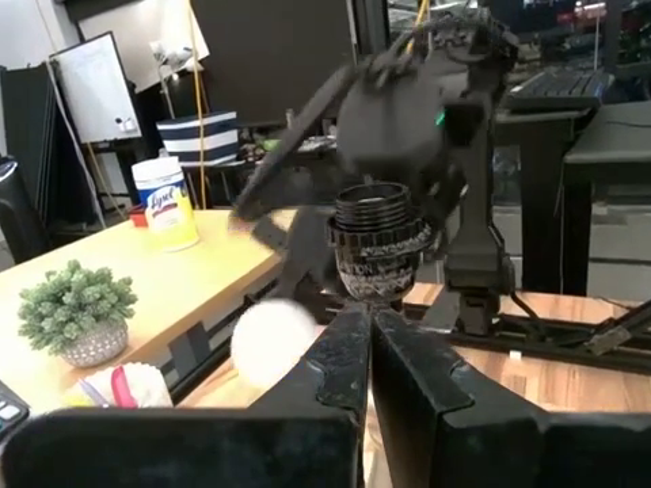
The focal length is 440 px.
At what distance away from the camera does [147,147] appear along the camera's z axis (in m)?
3.749

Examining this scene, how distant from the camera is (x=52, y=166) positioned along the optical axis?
12.367ft

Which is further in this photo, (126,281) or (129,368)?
(126,281)

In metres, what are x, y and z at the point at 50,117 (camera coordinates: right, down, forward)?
(-2.358, -1.088, 3.701)

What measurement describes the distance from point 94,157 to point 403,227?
4279 mm

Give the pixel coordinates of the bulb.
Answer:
[275, 340]

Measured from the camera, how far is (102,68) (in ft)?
11.873

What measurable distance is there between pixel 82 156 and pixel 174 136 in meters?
1.957

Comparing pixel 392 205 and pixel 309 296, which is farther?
pixel 309 296

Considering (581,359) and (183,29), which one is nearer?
(581,359)

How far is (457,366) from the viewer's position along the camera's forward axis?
0.231ft

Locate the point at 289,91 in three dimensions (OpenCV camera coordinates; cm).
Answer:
(-28.4, -119.5, 343.9)

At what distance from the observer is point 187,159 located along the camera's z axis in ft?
7.914

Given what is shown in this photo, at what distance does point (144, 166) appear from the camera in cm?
100.0

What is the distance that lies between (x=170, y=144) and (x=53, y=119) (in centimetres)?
201.7

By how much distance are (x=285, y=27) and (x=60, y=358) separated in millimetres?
3193

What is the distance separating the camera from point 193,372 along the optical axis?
658 mm

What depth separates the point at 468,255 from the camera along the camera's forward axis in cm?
57.5
